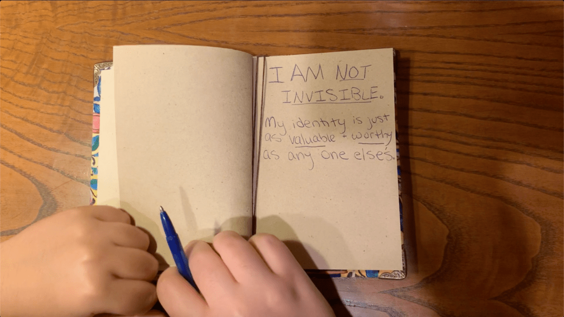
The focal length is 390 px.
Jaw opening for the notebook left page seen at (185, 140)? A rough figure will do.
94 millimeters wide.
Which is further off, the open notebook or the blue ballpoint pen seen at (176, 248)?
I'd go with the open notebook.
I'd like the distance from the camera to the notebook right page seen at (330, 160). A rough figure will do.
278 millimeters.
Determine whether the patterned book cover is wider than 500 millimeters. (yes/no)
no
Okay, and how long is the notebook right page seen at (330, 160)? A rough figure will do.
Probably 154 millimeters.
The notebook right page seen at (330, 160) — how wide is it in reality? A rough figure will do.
98 millimeters or so.
